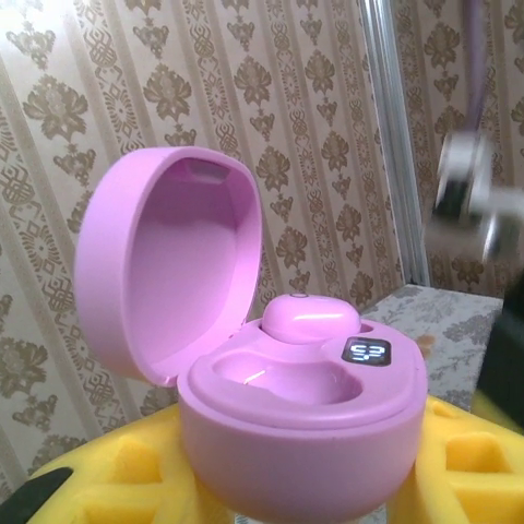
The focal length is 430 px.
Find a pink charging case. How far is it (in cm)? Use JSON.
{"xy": [167, 231], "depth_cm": 8.5}
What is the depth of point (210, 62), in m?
0.606
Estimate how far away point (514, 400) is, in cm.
16.7
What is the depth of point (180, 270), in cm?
9.0
